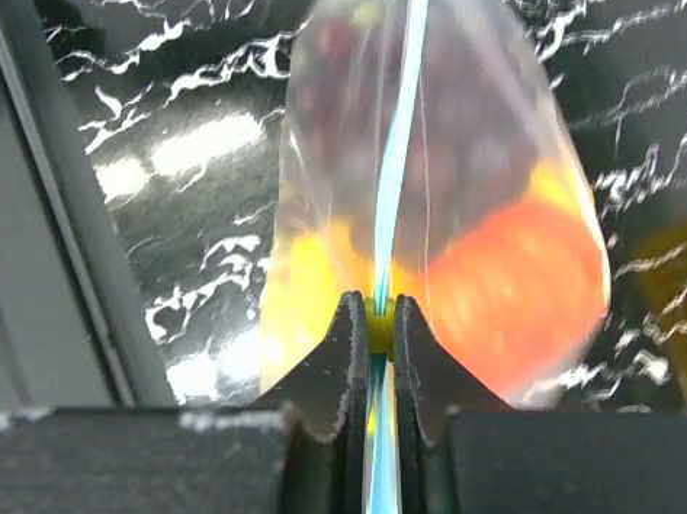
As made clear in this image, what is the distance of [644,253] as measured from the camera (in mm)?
330

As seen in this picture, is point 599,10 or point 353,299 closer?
point 353,299

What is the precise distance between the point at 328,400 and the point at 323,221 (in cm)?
27.4

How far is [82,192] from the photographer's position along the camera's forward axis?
37.5 cm

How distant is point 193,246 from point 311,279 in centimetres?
7.7

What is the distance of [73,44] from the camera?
369mm

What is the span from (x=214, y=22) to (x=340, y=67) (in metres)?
0.09

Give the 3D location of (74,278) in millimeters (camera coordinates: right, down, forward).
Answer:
(-172, 13, 379)

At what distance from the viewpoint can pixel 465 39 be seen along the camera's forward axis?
0.33 m

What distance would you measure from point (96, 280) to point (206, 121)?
125 mm

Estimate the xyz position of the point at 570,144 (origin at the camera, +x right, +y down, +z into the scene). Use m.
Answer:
(0.137, -0.068, 0.332)

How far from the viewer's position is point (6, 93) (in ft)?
1.24

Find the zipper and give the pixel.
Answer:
[398, 169]

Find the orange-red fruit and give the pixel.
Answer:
[517, 282]

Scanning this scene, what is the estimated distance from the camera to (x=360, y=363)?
0.318 feet

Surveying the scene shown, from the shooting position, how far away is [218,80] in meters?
0.36

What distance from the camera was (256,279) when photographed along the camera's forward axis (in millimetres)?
362

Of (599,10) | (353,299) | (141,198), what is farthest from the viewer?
(141,198)

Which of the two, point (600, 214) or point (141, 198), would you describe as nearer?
point (600, 214)
